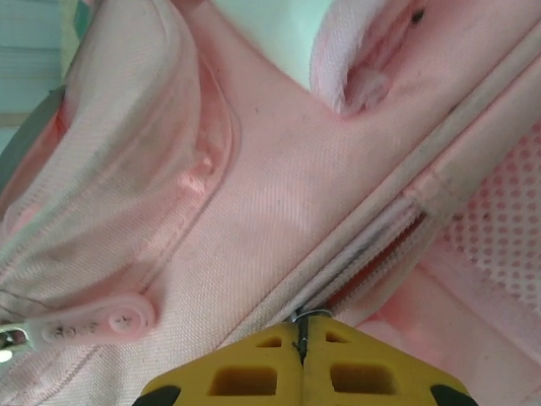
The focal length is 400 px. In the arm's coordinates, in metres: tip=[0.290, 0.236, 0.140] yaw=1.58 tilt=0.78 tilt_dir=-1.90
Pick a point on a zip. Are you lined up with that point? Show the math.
Zip: pixel (308, 315)
Going straight down, the gripper lands at: (339, 318)
Error right in the picture: about -0.001 m
Error up in the picture: about 0.005 m
Picture right, in the arm's axes = (cos(yaw), sin(yaw)) = (cos(1.58), sin(1.58)) = (-0.009, 1.000)
Picture up, in the arm's axes = (-sin(yaw), cos(yaw)) = (-1.000, -0.009)
Move = error right * picture right + error up * picture up = -0.001 * (-0.009, 1.000) + 0.005 * (-1.000, -0.009) = (-0.005, -0.001) m
Goal = tip + move = (0.290, 0.236) + (-0.005, -0.001) = (0.285, 0.235) m
Distance to move = sqrt((-0.005)^2 + (-0.001)^2) = 0.005 m
Lined up (within 0.02 m)? 0.005 < 0.02, so yes
